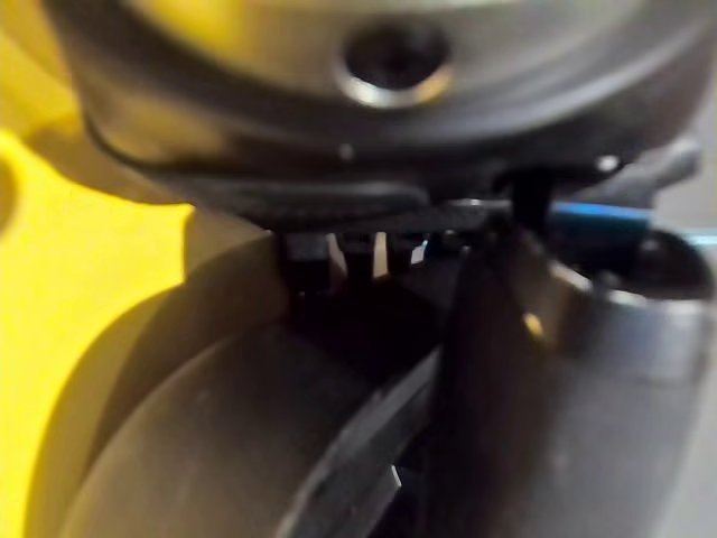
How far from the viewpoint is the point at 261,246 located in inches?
4.20

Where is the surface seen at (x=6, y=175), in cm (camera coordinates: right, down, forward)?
(-9.1, -2.9, 8.0)

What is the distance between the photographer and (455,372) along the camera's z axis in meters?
0.064

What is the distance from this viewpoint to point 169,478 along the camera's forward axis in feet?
0.225

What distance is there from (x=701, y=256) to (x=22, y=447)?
0.484ft

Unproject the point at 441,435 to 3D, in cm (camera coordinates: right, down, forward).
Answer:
(1.3, 2.9, 6.8)

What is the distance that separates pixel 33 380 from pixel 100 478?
0.033 m

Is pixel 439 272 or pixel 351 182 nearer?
pixel 351 182

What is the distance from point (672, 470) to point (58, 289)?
0.432 ft

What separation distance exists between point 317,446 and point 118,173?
0.278ft

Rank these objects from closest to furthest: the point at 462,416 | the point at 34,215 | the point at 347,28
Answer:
1. the point at 347,28
2. the point at 462,416
3. the point at 34,215

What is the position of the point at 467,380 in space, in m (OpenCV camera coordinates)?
(0.017, 0.016, 0.061)

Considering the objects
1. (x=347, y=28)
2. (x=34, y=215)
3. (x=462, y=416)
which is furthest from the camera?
(x=34, y=215)

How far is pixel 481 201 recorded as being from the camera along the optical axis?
6.0 centimetres

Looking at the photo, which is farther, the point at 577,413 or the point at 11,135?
the point at 11,135

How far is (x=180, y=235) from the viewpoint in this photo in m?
0.096

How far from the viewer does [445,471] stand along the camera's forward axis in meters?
0.066

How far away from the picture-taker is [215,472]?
0.069 m

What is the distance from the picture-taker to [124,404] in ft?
0.290

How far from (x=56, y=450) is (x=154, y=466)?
4.0cm

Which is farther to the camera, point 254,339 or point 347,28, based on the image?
point 254,339

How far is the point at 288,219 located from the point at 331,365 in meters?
0.037

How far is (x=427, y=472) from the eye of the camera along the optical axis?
0.073 metres
